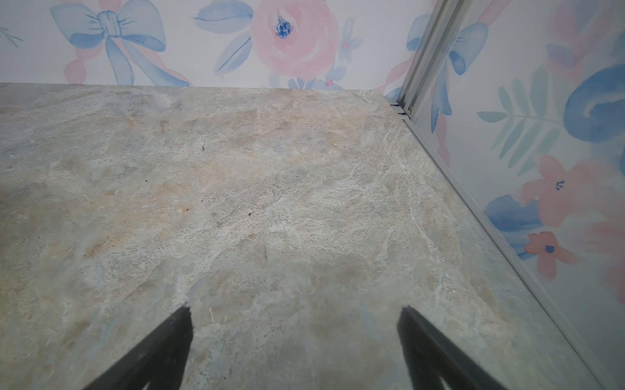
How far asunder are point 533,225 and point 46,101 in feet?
2.177

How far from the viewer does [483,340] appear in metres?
0.170

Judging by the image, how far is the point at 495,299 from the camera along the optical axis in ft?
0.624

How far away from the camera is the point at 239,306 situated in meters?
0.171

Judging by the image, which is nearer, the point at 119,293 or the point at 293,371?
the point at 293,371

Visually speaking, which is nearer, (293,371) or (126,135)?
(293,371)

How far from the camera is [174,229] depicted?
20.7cm

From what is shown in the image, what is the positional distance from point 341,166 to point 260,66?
227 mm

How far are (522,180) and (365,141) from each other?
0.191m

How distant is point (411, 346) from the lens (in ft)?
0.279

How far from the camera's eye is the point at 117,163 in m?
0.252

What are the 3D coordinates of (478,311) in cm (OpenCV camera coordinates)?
(15.1, 9.3, 18.3)

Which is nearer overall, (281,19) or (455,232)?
(455,232)

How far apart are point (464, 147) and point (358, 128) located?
6.63 inches

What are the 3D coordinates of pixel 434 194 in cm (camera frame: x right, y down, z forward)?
(16.4, 0.2, 26.2)

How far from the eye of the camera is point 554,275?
0.240m

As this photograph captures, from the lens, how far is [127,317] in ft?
0.526

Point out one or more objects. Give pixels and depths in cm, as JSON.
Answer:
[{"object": "grey marbled tabletop", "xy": [270, 202], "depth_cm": 23.5}]
